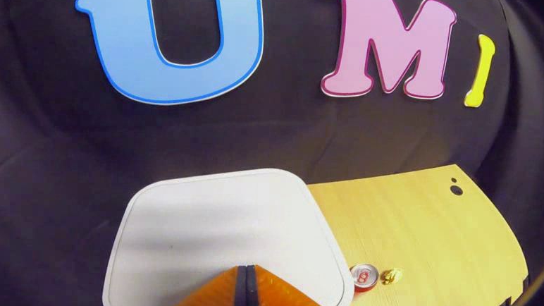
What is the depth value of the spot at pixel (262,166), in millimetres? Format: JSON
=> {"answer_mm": 540}
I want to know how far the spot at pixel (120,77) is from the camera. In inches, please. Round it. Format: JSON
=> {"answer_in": 12}
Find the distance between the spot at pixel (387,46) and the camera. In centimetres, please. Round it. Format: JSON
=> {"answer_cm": 36}
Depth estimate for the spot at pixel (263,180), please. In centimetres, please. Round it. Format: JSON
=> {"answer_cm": 28}
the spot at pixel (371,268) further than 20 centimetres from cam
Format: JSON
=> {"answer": true}
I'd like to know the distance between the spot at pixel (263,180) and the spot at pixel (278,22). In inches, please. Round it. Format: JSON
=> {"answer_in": 11}
